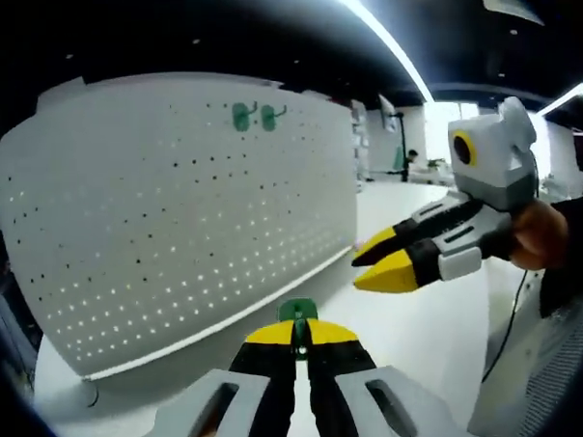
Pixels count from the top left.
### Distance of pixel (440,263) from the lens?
10.4 cm.

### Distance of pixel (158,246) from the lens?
21.7 cm.

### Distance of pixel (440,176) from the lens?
261.3 cm.

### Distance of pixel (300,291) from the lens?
38.0 cm.

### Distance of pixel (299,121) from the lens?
35.2 cm.

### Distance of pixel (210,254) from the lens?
27.2 cm.

